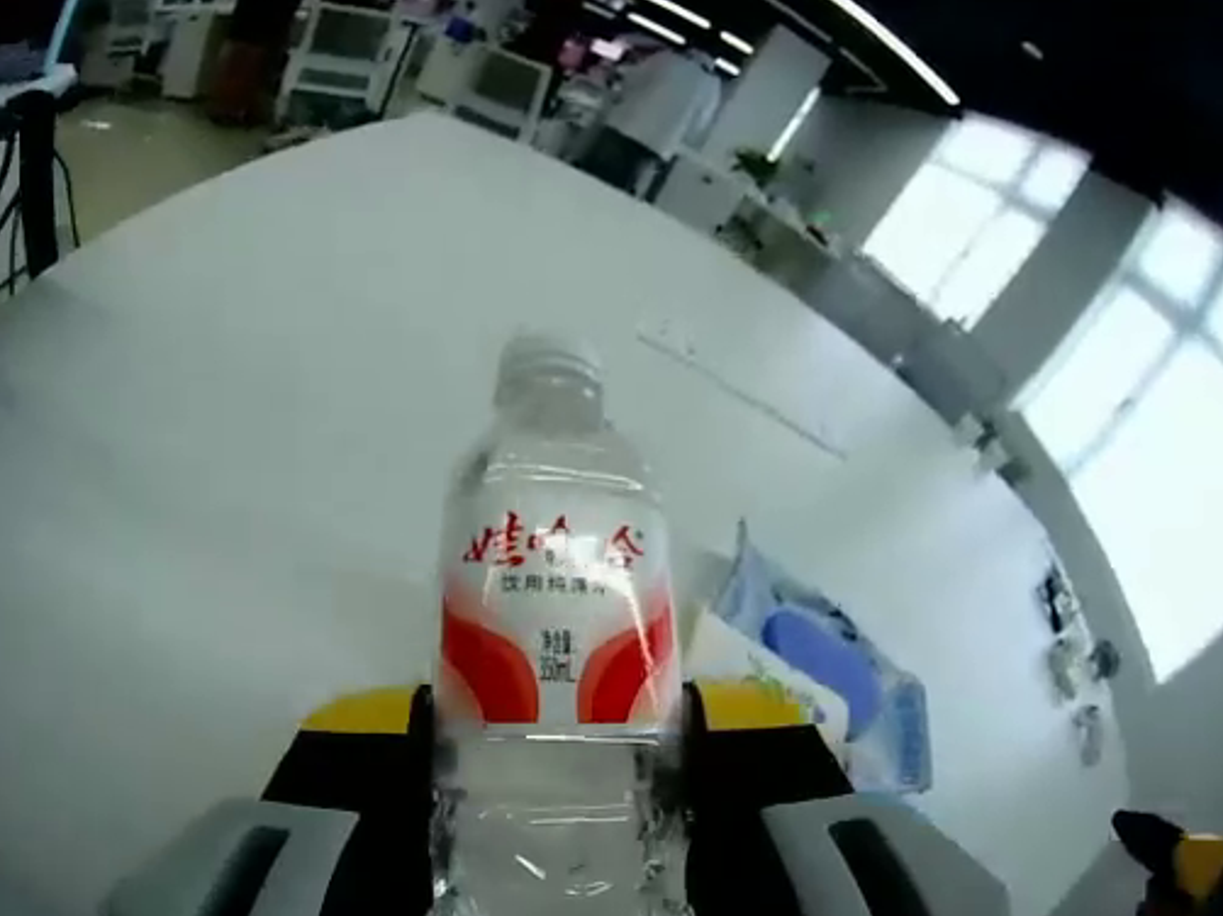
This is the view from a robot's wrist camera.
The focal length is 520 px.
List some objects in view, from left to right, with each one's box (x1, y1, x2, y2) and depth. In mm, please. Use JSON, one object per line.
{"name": "white office chair", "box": [275, 5, 395, 119], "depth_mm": 1793}
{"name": "white office chair", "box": [448, 49, 551, 141], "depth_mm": 2015}
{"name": "green plant", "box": [733, 149, 780, 185], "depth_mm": 2878}

